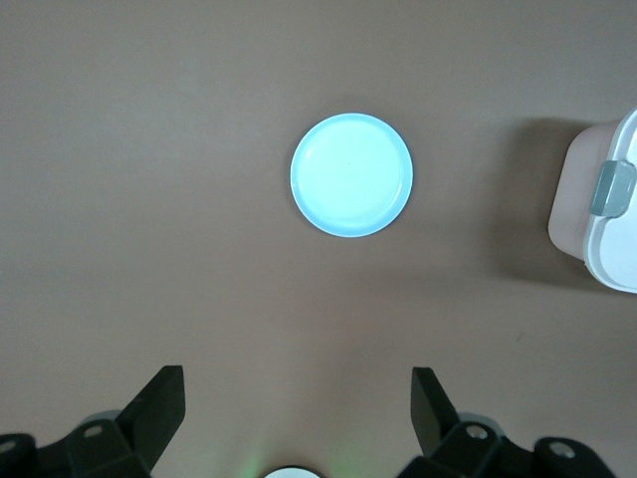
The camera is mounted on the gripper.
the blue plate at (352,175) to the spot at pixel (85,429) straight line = 20.9 in
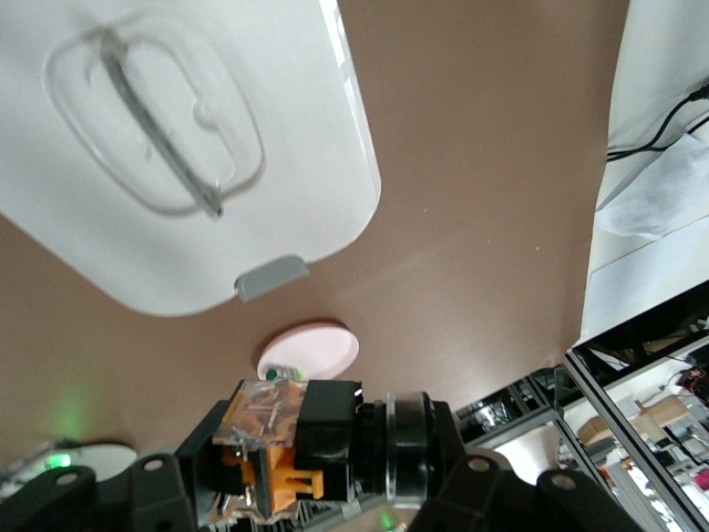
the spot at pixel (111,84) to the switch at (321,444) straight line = 8.8 in
